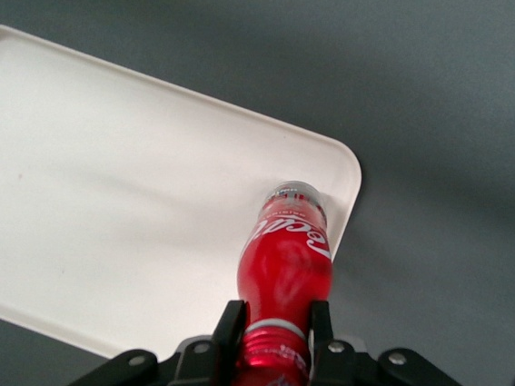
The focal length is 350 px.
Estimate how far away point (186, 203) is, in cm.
32.5
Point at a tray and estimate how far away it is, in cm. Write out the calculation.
Location: (138, 177)
Edge pixels: (95, 352), (186, 89)
Apparent size = √((186 - 95)² + (352 - 89)²) = 278 px
True size ≈ 27.0 cm
Depth = focal length × true size / apparent size = 350 × 27.0 / 278 = 34.0 cm
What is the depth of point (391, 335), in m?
0.329
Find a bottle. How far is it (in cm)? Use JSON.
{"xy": [285, 259], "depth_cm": 16.0}
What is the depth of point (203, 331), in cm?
33.5
